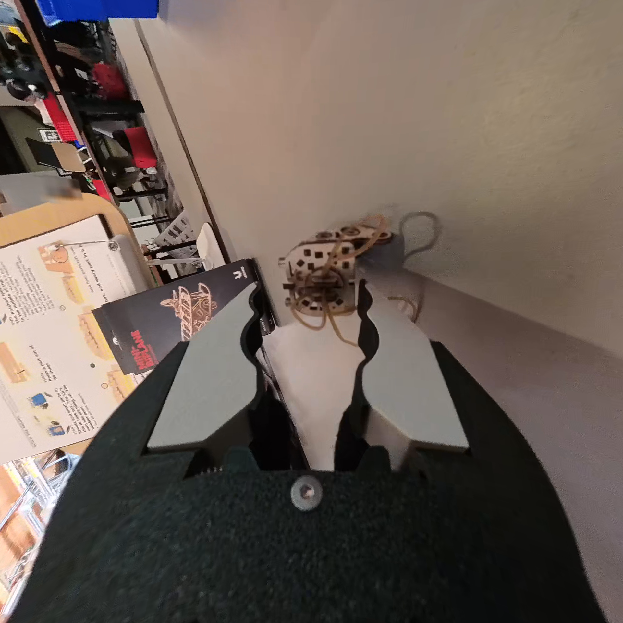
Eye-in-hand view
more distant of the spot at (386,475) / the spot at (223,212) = The spot at (223,212).
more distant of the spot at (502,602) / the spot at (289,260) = The spot at (289,260).
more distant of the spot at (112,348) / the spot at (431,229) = The spot at (112,348).
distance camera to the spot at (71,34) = 3437 millimeters.
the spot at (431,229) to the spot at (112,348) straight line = 385 millimeters.
